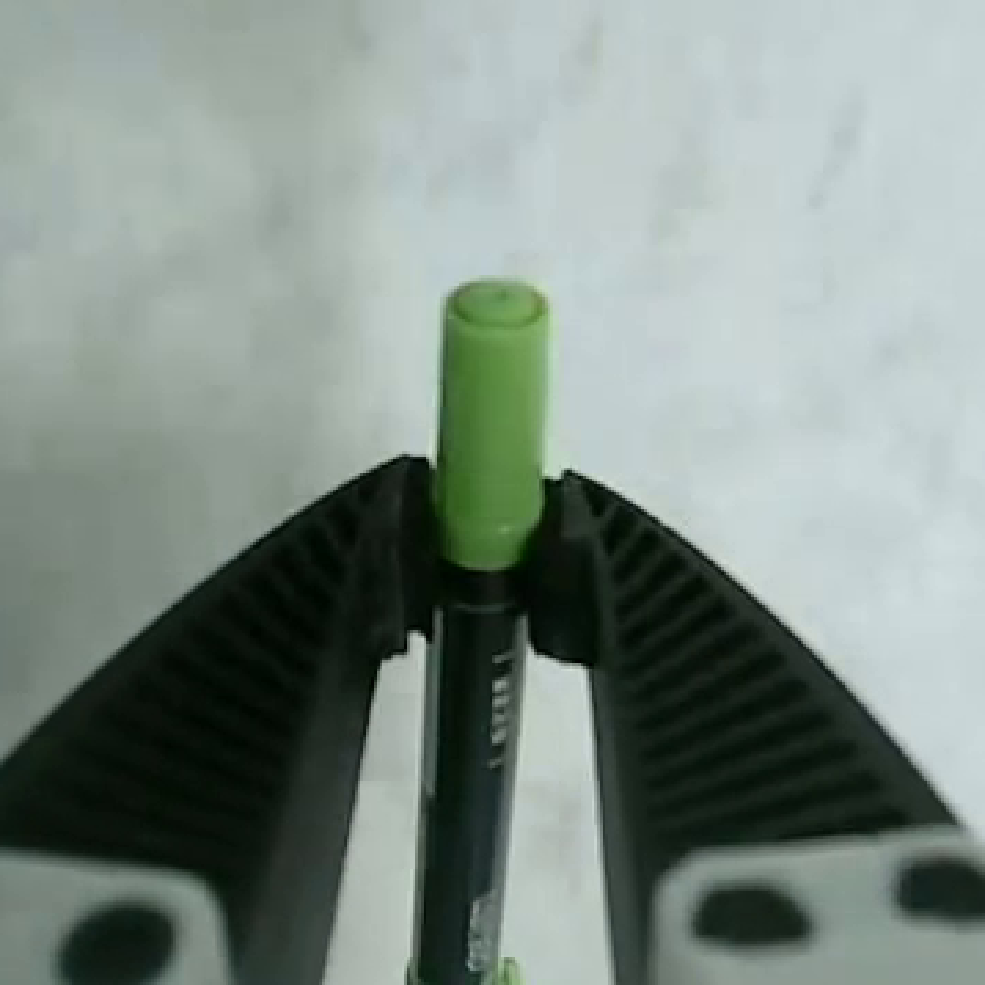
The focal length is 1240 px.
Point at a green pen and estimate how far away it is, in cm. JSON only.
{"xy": [488, 386], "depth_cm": 13.1}
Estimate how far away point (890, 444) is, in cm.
21.5
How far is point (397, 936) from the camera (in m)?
0.249
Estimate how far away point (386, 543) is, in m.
0.128
